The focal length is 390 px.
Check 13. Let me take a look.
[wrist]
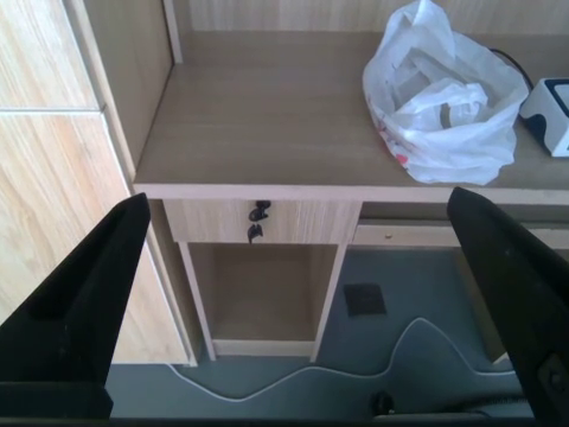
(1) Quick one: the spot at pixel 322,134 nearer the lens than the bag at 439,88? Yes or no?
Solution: no
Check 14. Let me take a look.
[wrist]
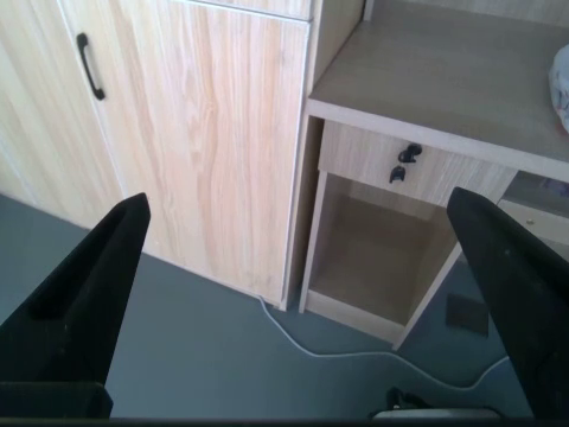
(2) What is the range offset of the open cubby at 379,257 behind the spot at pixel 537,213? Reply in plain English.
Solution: The camera's distance to the open cubby at 379,257 is greater than its distance to the spot at pixel 537,213 by 48.2 centimetres.
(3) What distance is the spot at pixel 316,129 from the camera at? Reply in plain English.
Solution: Relative to the camera, the spot at pixel 316,129 sits at a depth of 69.6 centimetres.
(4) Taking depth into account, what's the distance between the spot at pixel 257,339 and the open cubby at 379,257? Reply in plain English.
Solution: The open cubby at 379,257 lies at a distance from the spot at pixel 257,339 of about 41.3 centimetres.
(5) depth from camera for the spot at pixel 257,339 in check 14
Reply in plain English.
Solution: The photo places the spot at pixel 257,339 in check 14 at a depth of 104.8 centimetres.
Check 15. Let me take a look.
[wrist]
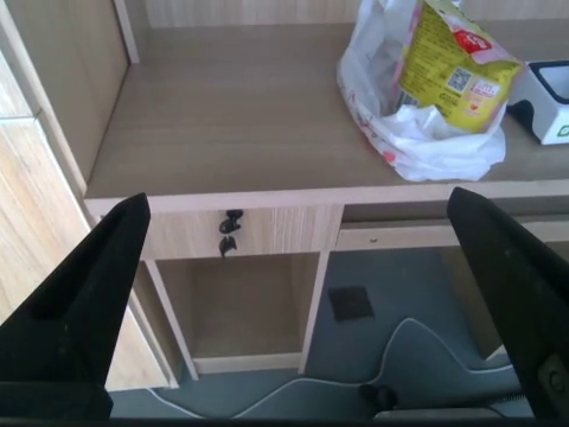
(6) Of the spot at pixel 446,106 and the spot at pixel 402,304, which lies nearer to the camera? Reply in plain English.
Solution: Between the spot at pixel 402,304 and the spot at pixel 446,106, the nearer to the camera turns out to be the spot at pixel 446,106.
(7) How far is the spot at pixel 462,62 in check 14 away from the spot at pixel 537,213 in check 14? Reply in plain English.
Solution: The spot at pixel 537,213 in check 14 lies at a distance from the spot at pixel 462,62 in check 14 of about 29.0 centimetres.
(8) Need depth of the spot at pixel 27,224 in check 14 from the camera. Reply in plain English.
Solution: The distance from the camera to the spot at pixel 27,224 in check 14 is 119.4 centimetres.
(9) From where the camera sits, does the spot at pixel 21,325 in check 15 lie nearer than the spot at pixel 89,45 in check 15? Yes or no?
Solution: yes
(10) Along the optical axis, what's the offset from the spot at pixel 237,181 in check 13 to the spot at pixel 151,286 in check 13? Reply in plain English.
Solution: The depth of the spot at pixel 151,286 in check 13 exceeds that of the spot at pixel 237,181 in check 13 by 16.6 centimetres.
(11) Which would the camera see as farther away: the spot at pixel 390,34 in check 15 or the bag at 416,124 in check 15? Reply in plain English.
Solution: Seen from the camera, of the spot at pixel 390,34 in check 15 and the bag at 416,124 in check 15 the further one is the spot at pixel 390,34 in check 15.
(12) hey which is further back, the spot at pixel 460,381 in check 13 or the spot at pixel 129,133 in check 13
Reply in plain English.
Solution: Comparing how far the spot at pixel 460,381 in check 13 and the spot at pixel 129,133 in check 13 are from the camera, the farther is the spot at pixel 460,381 in check 13.
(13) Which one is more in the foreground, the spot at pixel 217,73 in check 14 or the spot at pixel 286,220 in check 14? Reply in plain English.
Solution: Comparing the spot at pixel 217,73 in check 14 with the spot at pixel 286,220 in check 14, the nearer to the camera is the spot at pixel 217,73 in check 14.
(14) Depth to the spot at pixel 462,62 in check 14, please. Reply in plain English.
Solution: The camera depth at the spot at pixel 462,62 in check 14 is 70.6 centimetres.
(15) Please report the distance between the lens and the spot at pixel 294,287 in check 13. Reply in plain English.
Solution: The estimated depth of the spot at pixel 294,287 in check 13 from the camera is 106.4 centimetres.
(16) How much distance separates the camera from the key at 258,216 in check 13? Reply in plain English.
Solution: The range from the camera to the key at 258,216 in check 13 is 56.3 centimetres.
